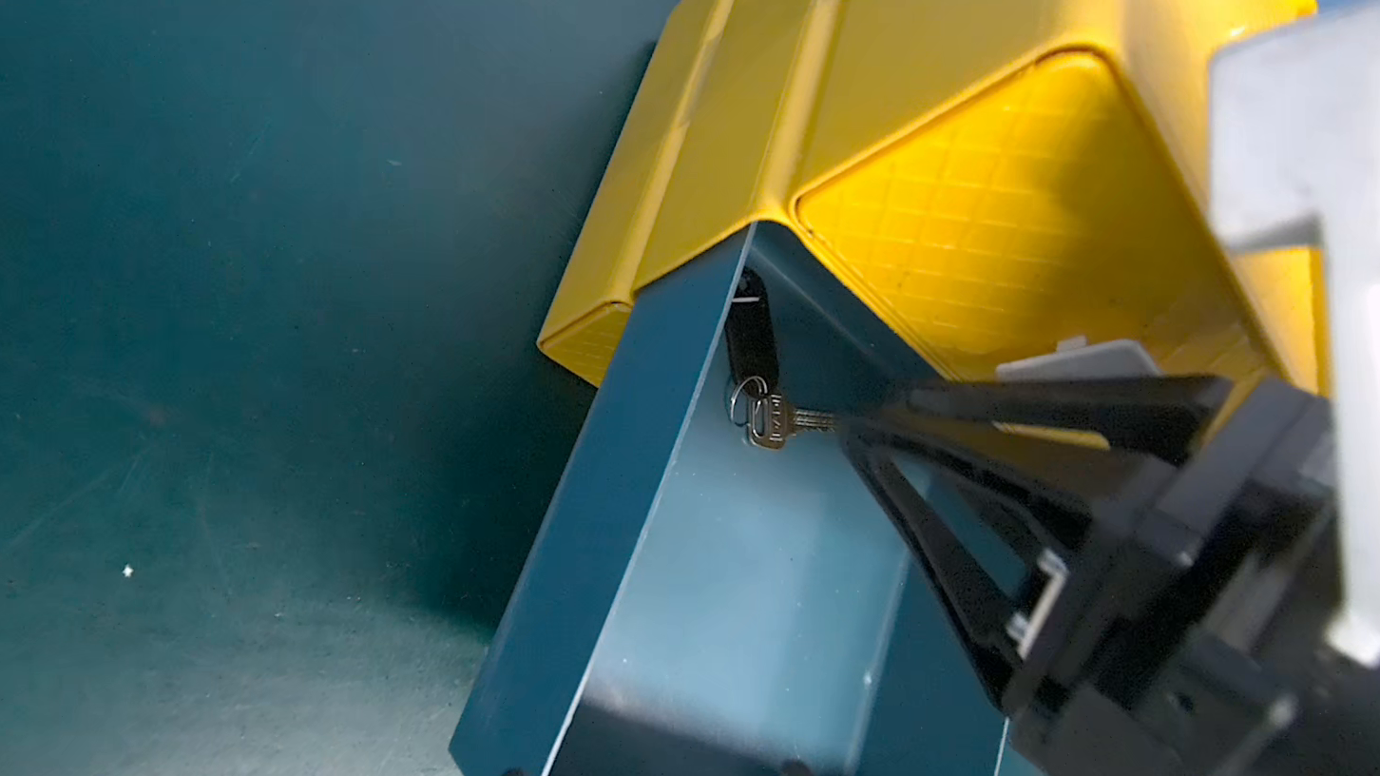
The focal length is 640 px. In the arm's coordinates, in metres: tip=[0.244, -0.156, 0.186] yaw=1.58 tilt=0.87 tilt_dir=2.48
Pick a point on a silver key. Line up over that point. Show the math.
Silver key: at (777, 420)
Spot straight below the gripper: (378, 617)
Offset right in the picture ≈ 0.118 m
Offset up in the picture ≈ 0.066 m
Picture right, in the arm's axes = (cos(yaw), sin(yaw)) = (cos(1.58), sin(1.58)) = (-0.009, 1.000)
Picture up, in the arm's axes = (-sin(yaw), cos(yaw)) = (-1.000, -0.009)
Move = offset right × picture right + offset up × picture up = 0.118 × (-0.009, 1.000) + 0.066 × (-1.000, -0.009) = (-0.067, 0.117) m
Goal = tip + move = (0.244, -0.156) + (-0.067, 0.117) = (0.177, -0.039) m
Distance to move = √((-0.067)² + 0.117²) = 0.135 m
Already lined up (within 0.02 m)? 0.135 ≥ 0.02, so no
